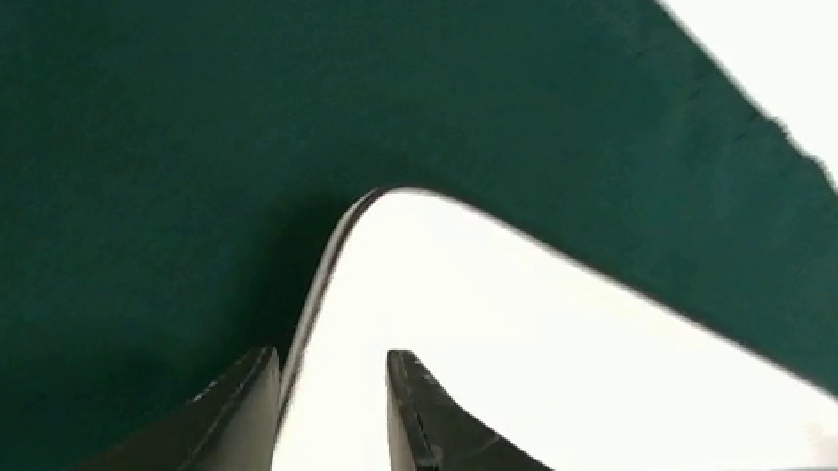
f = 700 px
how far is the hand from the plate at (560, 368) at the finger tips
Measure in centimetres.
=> 10.8 cm.
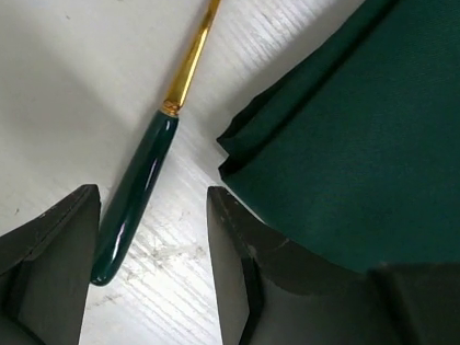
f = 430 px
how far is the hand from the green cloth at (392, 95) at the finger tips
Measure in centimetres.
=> 9.9 cm.
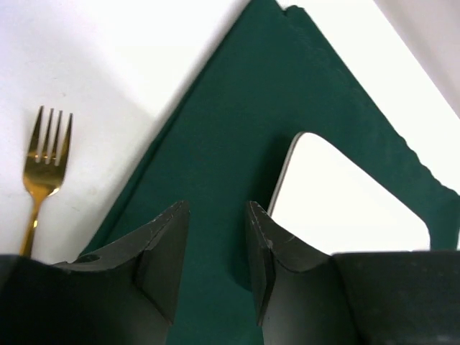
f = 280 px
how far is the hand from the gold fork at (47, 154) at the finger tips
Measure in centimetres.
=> 12.7 cm.
